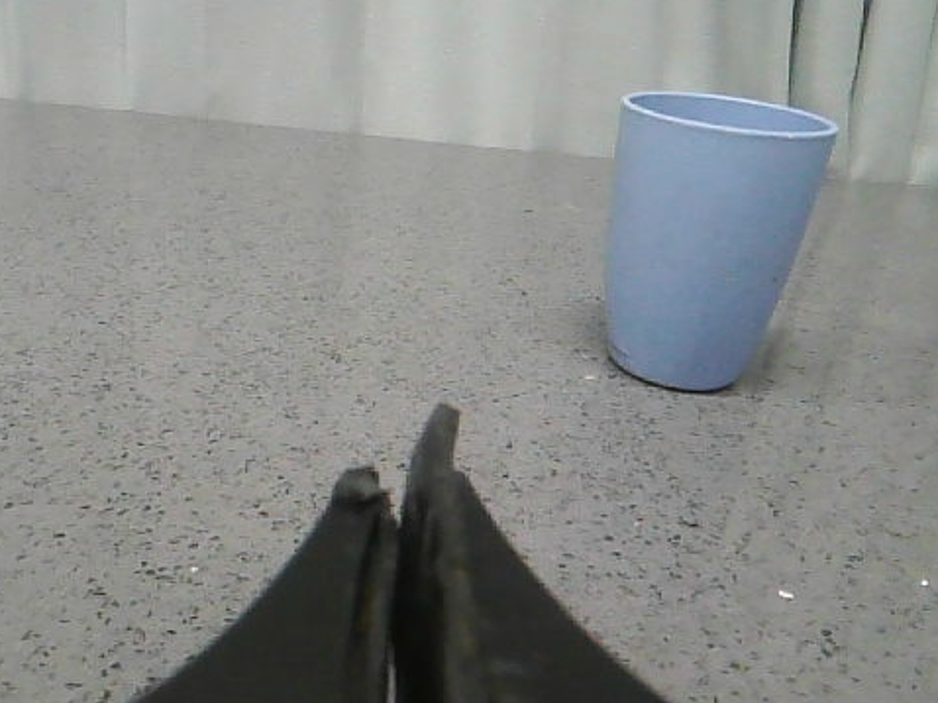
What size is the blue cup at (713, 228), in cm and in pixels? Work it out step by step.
Real size ≈ 12.1 cm
Edges: (691, 390), (732, 98)
Apparent size = √((732 - 691)² + (390 - 98)²) = 295 px
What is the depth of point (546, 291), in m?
0.478
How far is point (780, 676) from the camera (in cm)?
23.6
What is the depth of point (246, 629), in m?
0.081
